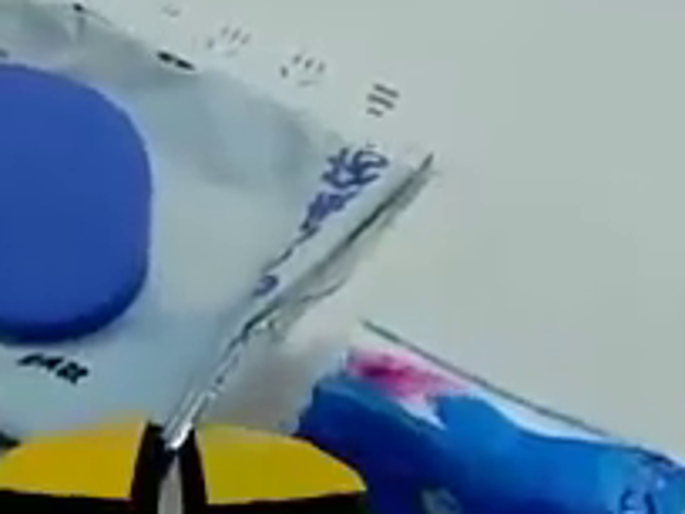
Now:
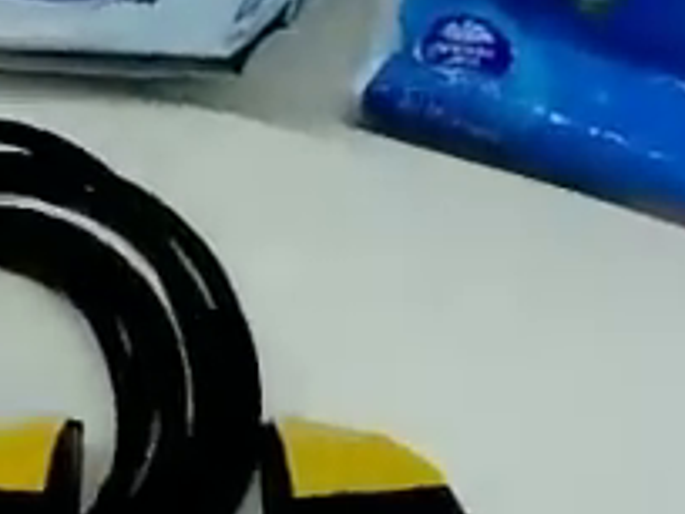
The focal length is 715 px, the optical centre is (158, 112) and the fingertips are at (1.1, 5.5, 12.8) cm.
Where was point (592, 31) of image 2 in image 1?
out of view
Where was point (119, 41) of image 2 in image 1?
[26, 411]
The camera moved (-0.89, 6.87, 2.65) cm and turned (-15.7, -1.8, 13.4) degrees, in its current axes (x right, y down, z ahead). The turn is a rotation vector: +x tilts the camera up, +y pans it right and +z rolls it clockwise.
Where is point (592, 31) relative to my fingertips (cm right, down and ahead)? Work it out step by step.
Same point in image 1: out of view, so can't triangulate
Depth by eye ≈ 15.1 cm
Right of the camera ≈ 10.6 cm
Down from the camera ≈ -2.0 cm
From the fingertips = (right, down, depth) - fingertips = (10.6, -2.0, 15.1) - (1.1, 5.5, 12.8) = (9.5, -7.5, 2.3) cm
Would closing now pinch that exact spot? no
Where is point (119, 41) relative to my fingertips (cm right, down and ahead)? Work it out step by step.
Same point in image 1: (26, 411)
Lens distortion: too large to triangulate
Depth by eye ≈ 17.7 cm
Right of the camera = (x - centre x) × depth / focal length = (119 - 158) × 17.7 / 715 = -1.0 cm
Down from the camera = (y - centre y) × depth / focal length = (41 - 112) × 17.7 / 715 = -1.8 cm
From the fingertips = (right, down, depth) - fingertips = (-1.0, -1.8, 17.7) - (1.1, 5.5, 12.8) = (-2.1, -7.3, 4.9) cm
Would closing now pinch that exact spot? no
